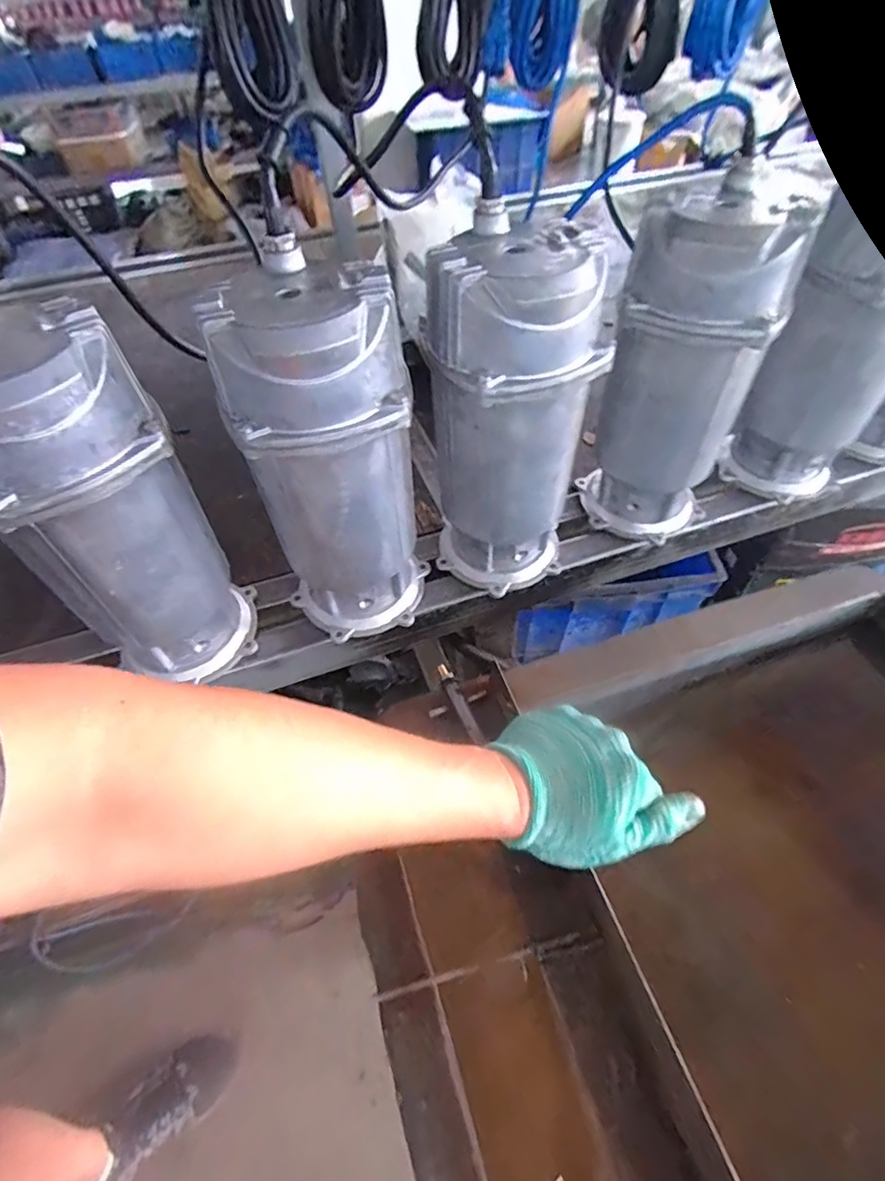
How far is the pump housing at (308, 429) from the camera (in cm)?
43.6
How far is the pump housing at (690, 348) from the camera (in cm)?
49.9
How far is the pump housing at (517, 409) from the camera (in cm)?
46.4
